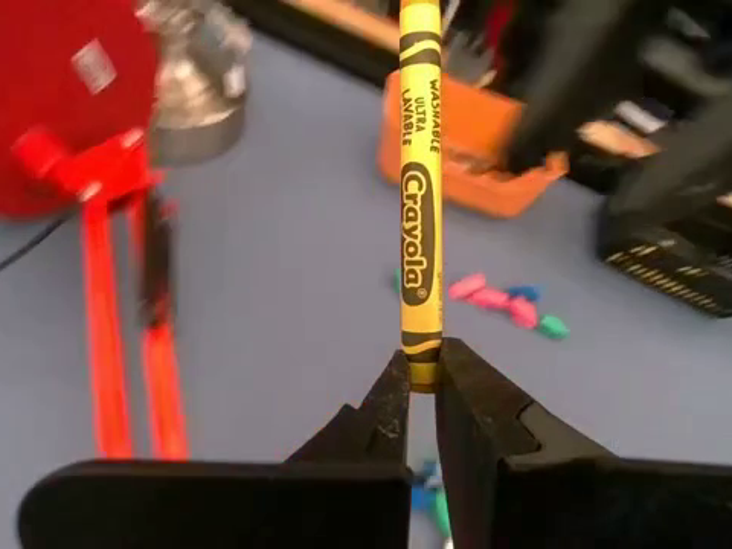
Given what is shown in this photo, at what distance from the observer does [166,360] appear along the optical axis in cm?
21.1

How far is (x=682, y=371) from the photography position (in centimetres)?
39.0

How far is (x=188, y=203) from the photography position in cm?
33.8

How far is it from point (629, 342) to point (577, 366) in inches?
2.66

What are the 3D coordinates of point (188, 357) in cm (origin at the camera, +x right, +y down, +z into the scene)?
(-9.7, 4.5, 26.7)

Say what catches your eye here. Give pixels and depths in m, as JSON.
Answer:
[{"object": "yellow crayon", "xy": [414, 199], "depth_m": 0.102}]

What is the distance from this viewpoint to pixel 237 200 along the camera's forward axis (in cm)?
35.5

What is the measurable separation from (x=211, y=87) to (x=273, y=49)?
0.167 m

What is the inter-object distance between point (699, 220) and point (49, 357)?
0.558 m

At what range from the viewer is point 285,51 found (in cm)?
51.3

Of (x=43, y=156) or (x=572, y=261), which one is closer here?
(x=43, y=156)

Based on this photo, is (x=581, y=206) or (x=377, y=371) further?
(x=581, y=206)

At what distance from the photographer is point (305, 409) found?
27.0 cm

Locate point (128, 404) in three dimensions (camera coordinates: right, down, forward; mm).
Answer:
(-118, 65, 241)

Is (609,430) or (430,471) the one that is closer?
(430,471)

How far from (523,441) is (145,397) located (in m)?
0.230

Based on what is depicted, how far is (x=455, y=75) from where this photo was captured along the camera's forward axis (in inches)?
21.70

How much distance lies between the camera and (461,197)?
1.389 ft
